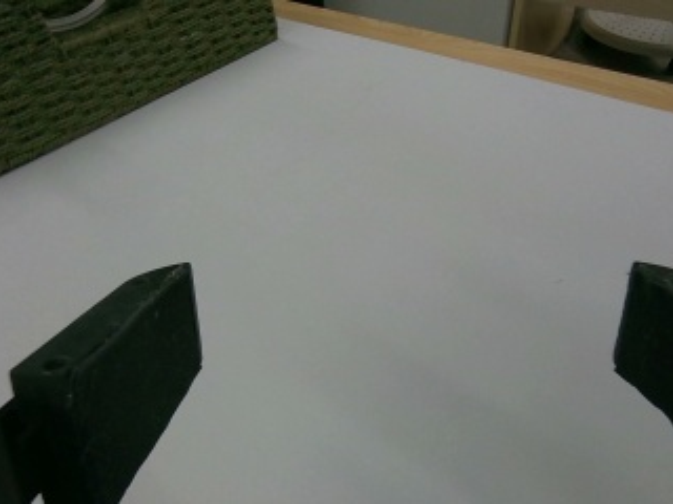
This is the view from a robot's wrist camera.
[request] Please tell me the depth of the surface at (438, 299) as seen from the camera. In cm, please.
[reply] Along the camera's viewing axis, the surface at (438, 299) is 25.5cm out.
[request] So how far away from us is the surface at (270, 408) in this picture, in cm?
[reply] Looking through the camera, the surface at (270, 408) is about 22.3cm away.
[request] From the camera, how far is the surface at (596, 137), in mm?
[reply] The surface at (596, 137) sits 340mm from the camera.
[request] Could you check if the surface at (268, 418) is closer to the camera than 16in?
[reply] yep
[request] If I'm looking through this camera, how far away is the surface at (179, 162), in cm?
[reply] The range from the camera to the surface at (179, 162) is 37.9cm.
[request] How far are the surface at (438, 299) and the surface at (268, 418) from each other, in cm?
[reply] The straight-line distance between the surface at (438, 299) and the surface at (268, 418) is 11.0cm.
